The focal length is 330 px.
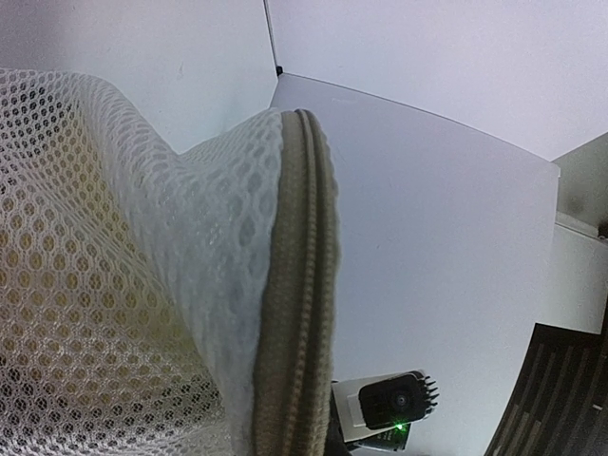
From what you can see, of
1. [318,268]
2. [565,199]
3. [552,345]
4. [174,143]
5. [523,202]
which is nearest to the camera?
[318,268]

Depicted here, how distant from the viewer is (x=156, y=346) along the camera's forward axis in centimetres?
11.4

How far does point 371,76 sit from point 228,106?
440 millimetres

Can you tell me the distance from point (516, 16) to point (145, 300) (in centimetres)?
68.3

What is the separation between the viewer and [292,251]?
8.3 cm

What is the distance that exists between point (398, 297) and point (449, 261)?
17.7 cm

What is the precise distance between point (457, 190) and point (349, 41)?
499 mm

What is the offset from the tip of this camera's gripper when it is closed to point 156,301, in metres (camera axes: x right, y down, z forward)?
(-0.055, -0.022, 0.025)

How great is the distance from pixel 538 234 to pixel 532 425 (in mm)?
1808

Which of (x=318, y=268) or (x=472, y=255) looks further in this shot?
(x=472, y=255)

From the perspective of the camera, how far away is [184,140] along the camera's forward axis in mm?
420

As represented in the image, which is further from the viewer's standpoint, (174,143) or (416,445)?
(416,445)

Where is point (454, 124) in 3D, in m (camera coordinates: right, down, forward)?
(0.470, -0.292, 0.859)

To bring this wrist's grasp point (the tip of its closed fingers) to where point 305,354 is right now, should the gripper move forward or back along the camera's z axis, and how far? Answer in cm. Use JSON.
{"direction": "back", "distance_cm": 1.9}

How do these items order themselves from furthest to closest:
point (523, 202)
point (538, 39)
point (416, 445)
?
point (523, 202)
point (416, 445)
point (538, 39)

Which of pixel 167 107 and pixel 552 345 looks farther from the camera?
pixel 552 345

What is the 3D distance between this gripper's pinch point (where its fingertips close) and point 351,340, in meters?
0.778

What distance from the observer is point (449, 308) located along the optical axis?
31.89 inches

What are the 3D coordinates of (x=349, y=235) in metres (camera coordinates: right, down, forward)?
(0.137, 0.031, 0.839)

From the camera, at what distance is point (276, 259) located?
8.2cm

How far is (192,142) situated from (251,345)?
16.50 inches

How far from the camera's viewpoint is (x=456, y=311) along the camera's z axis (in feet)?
2.652

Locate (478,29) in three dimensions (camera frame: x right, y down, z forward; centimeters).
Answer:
(35.9, -38.1, 49.2)

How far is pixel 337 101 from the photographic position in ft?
2.869

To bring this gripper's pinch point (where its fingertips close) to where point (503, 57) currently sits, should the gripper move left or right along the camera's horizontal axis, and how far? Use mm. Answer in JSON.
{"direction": "right", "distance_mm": 443}

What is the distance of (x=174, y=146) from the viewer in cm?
39.3

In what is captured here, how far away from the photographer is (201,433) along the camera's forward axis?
0.112 meters
